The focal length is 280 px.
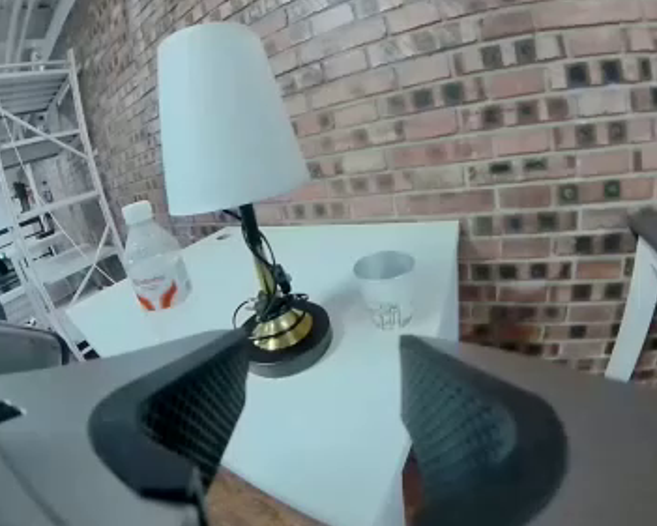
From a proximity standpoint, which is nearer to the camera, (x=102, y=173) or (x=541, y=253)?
(x=541, y=253)

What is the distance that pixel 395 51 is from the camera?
49.8cm

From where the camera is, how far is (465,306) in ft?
2.389

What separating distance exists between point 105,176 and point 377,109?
1839mm

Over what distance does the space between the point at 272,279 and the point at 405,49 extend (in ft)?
1.817

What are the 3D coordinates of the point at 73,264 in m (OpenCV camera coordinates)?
(-1.765, 0.102, 1.590)

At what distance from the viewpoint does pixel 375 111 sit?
0.591 meters

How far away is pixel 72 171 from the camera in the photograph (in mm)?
1866

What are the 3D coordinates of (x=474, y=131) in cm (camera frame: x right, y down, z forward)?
(31.6, -26.7, 51.6)

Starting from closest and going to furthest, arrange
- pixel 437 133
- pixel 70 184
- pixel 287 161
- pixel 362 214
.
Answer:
pixel 287 161 → pixel 437 133 → pixel 362 214 → pixel 70 184

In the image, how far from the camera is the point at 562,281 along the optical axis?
1.879 feet

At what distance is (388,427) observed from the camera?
0.821ft

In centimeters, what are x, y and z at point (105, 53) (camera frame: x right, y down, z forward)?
(-121.4, -104.9, 98.4)

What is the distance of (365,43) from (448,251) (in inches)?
19.63

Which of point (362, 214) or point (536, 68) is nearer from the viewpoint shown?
point (536, 68)

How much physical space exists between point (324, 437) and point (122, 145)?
1660 mm

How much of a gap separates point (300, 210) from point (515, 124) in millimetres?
612

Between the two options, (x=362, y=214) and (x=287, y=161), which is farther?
(x=362, y=214)

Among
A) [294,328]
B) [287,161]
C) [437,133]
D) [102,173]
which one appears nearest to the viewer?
[287,161]

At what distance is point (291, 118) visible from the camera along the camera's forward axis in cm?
70.1

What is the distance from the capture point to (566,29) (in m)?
0.322

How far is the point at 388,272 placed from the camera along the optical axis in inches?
14.91

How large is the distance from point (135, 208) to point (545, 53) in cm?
73.6
